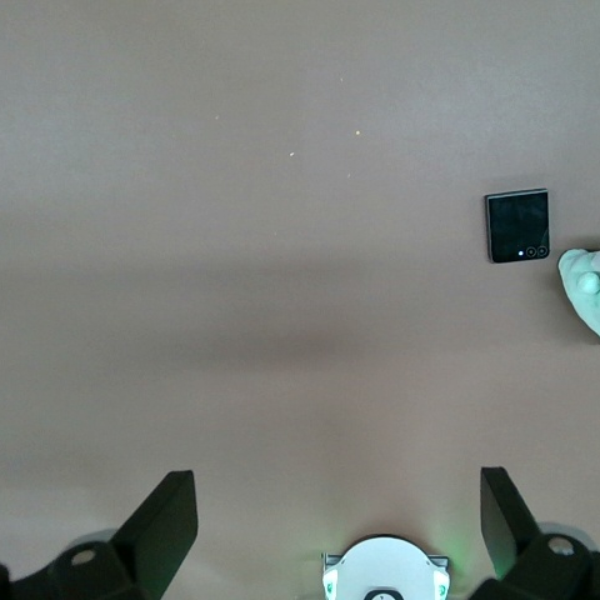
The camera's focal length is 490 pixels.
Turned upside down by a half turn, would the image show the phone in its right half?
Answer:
no
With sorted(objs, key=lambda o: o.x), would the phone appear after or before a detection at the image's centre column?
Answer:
after
